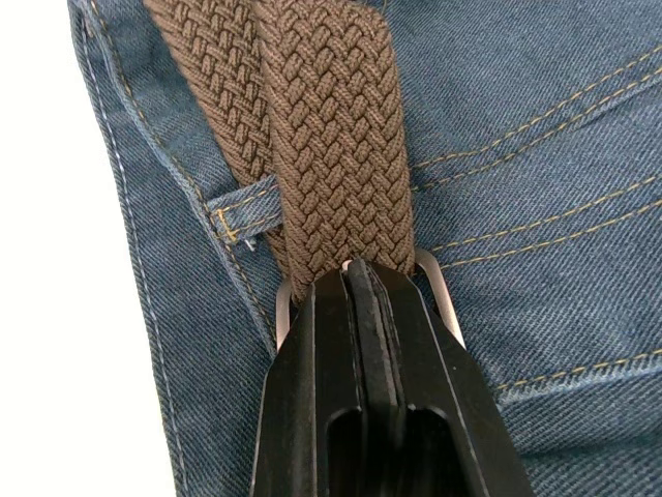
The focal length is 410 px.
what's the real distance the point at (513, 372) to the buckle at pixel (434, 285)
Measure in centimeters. roughly 2.6 cm
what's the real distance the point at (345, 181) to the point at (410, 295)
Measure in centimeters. roughly 3.1 cm
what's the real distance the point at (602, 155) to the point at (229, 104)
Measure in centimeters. roughly 9.9 cm
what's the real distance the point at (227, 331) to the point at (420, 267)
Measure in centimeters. roughly 5.2 cm
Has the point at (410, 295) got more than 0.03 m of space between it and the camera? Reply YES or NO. YES
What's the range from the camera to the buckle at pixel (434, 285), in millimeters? I'd estimate 96 mm.
